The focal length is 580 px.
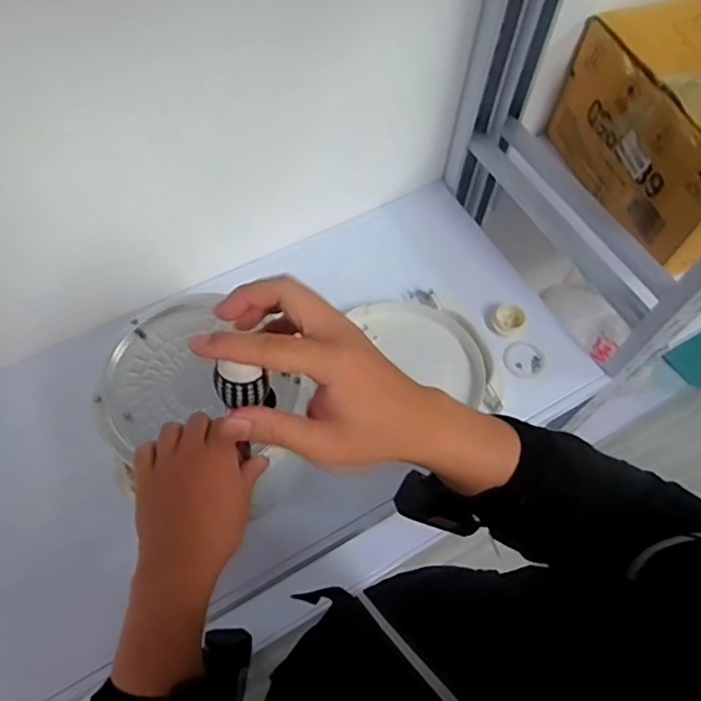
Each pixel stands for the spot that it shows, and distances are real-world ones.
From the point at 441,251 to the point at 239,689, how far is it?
621mm

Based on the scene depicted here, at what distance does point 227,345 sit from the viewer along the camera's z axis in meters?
0.332

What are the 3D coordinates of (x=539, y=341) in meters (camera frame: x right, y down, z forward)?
(0.260, -0.012, 0.801)

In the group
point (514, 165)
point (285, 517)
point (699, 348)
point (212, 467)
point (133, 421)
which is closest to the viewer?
point (212, 467)

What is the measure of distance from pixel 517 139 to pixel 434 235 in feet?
0.617

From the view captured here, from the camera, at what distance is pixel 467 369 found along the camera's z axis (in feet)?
2.571

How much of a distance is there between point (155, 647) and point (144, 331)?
0.974ft

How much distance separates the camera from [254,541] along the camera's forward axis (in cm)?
64.2

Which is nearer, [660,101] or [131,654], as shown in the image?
[131,654]

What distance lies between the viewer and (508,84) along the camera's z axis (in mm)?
801

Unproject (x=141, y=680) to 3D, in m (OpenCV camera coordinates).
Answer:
(-0.134, 0.211, 0.373)

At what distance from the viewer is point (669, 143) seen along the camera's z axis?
0.752 meters

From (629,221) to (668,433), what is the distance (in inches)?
50.54

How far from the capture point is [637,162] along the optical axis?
2.666 feet

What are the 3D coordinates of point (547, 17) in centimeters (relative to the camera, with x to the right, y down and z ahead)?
(24.7, -41.8, 73.2)

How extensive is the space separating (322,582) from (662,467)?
130.7 cm

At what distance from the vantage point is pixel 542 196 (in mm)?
794

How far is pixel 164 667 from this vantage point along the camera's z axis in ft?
1.246

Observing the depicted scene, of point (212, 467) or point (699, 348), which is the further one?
point (699, 348)

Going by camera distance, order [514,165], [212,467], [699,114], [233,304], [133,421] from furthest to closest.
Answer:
[514,165]
[699,114]
[133,421]
[212,467]
[233,304]

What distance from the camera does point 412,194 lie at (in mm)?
866
